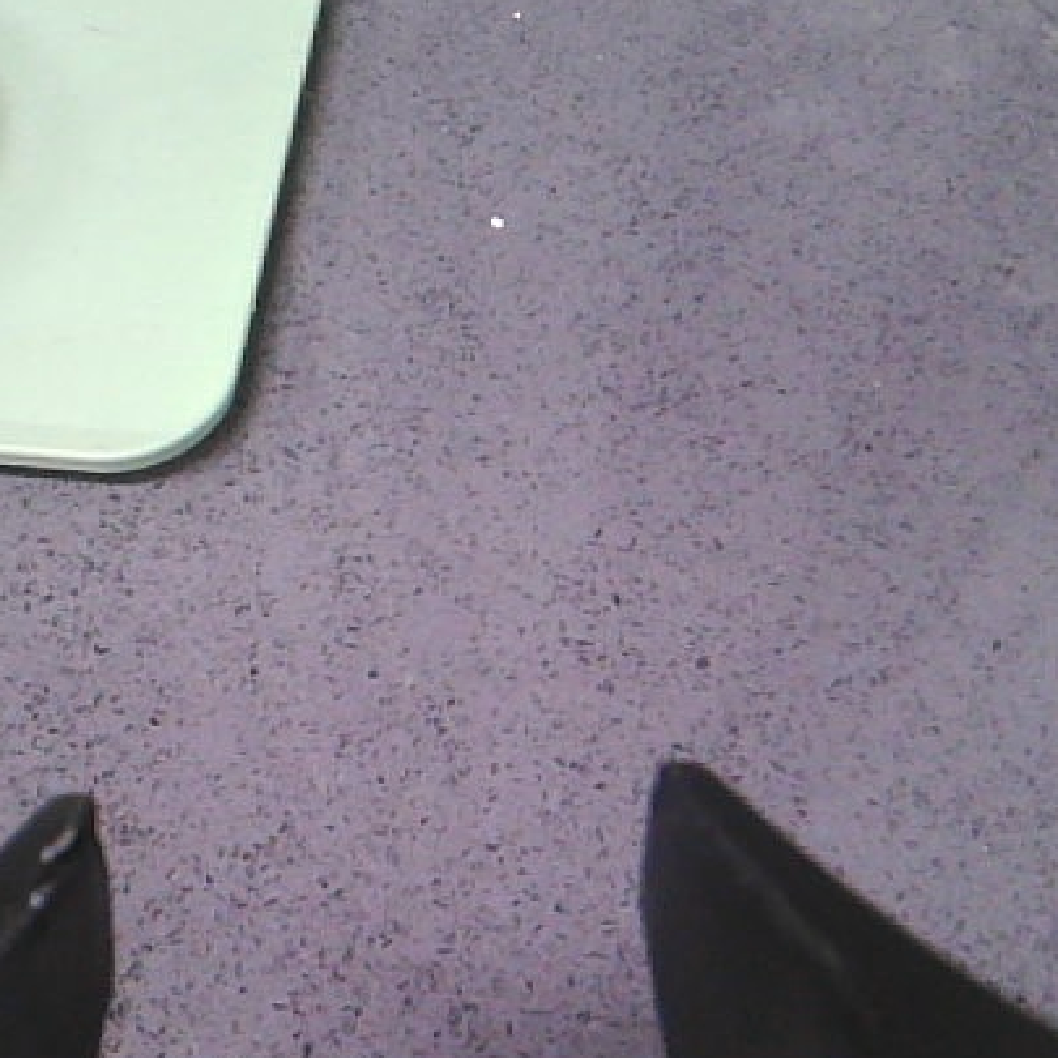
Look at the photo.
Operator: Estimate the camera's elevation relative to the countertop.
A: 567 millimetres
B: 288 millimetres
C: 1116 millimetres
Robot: B
